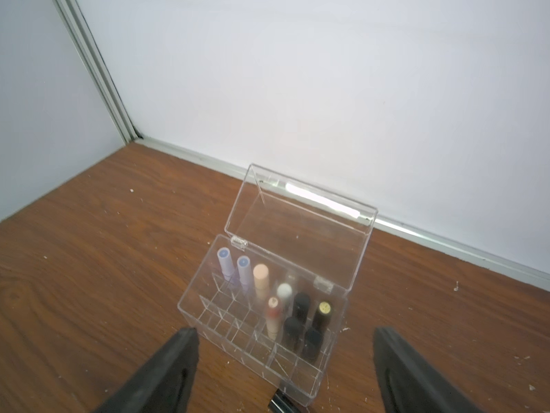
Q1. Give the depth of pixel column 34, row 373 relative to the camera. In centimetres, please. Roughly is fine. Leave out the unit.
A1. 29

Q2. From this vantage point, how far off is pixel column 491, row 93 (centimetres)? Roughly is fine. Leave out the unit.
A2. 27

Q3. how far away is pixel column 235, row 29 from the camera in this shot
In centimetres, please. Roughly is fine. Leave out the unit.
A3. 36

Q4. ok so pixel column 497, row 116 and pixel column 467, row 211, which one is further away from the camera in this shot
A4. pixel column 467, row 211

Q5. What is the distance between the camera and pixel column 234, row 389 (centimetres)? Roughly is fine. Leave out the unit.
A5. 28

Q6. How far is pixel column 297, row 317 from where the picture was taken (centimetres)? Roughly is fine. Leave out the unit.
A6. 27

